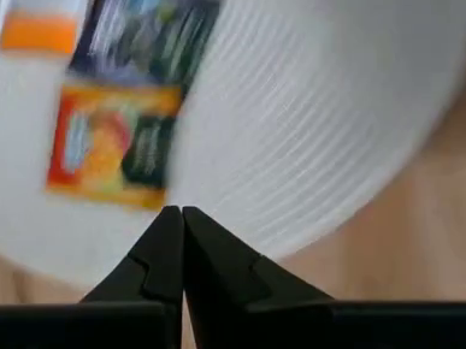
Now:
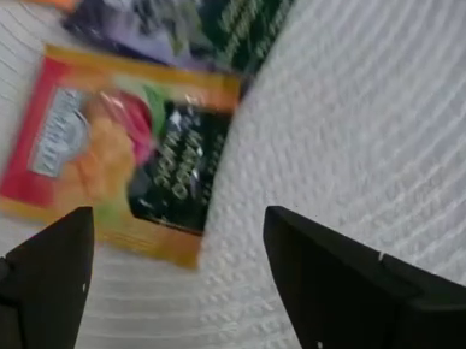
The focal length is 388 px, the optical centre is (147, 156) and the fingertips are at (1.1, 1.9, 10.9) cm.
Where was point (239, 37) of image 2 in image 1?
[177, 60]
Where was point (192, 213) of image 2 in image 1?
[155, 179]
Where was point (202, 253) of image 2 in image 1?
[166, 202]
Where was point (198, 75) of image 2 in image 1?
[153, 90]
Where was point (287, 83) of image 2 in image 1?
[210, 86]
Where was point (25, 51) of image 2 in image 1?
[50, 90]
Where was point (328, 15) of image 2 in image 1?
[235, 34]
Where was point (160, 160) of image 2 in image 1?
[136, 149]
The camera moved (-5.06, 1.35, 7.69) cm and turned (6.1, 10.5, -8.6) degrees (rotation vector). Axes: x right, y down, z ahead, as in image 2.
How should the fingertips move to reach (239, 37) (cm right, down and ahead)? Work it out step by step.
Match in image 1: (177, 60)
Lens distortion: small
Corrected for the turn = (177, 60) rotated by (-6.1, -10.5, 8.6) degrees = (117, 103)
Parallax in x = 117 - 239 = -122 px
Pixels from centre = 117 - 147 = -30 px
Depth = (focal length * move right - pixels from centre * move ahead) / parallax = (388 * (-5.06) - (-30) * 7.69) / (-122) = (-1963.28 - (-230.7)) / (-122) = -1732.58 / (-122) = 14.2 cm
Right of the camera = (x - centre x) * depth / focal length = (239 - 147) * 14.2 / 388 = 3.4 cm
Down from the camera = (y - centre y) * depth / focal length = (37 - 156) * 14.2 / 388 = -4.4 cm
From the fingertips = (right, down, depth) - fingertips = (3.4, -4.4, 14.2) - (1.1, 1.9, 10.9) = (2.3, -6.3, 3.3) cm
Between the fingers? no
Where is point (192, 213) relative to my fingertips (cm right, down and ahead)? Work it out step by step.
Match in image 1: (155, 179)
Lens distortion: small
Corrected for the turn = (155, 179) rotated by (-6.1, -10.5, 8.6) degrees = (76, 217)
Parallax in x = 76 - 192 = -116 px
Pixels from centre = 76 - 147 = -71 px
Depth = (focal length * move right - pixels from centre * move ahead) / parallax = (388 * (-5.06) - (-71) * 7.69) / (-116) = (-1963.28 - (-545.99)) / (-116) = -1417.29 / (-116) = 12.2 cm
Right of the camera = (x - centre x) * depth / focal length = (192 - 147) * 12.2 / 388 = 1.4 cm
Down from the camera = (y - centre y) * depth / focal length = (213 - 156) * 12.2 / 388 = 1.8 cm
From the fingertips = (right, down, depth) - fingertips = (1.4, 1.8, 12.2) - (1.1, 1.9, 10.9) = (0.3, -0.1, 1.3) cm
Between the fingers? maybe
